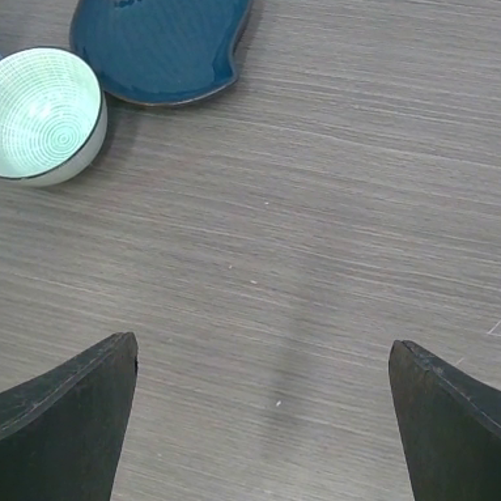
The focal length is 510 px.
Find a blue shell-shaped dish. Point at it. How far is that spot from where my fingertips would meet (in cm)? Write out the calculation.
Where the fingertips would meet: at (260, 353), depth ~ 14.9 cm
Blue shell-shaped dish: at (158, 37), depth ~ 42.8 cm
Forward = object depth - fingertip depth = 42.8 - 14.9 = 27.9 cm
Right of the fingertips ~ -9.1 cm
Down from the fingertips ~ -23.1 cm
Total distance = sqrt(forward**2 + right**2 + down**2) = sqrt(27.9**2 + (-9.1)**2 + (-23.1)**2) = 37.3 cm
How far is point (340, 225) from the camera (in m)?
0.388
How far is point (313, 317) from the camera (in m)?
0.372
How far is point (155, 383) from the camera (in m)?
0.373
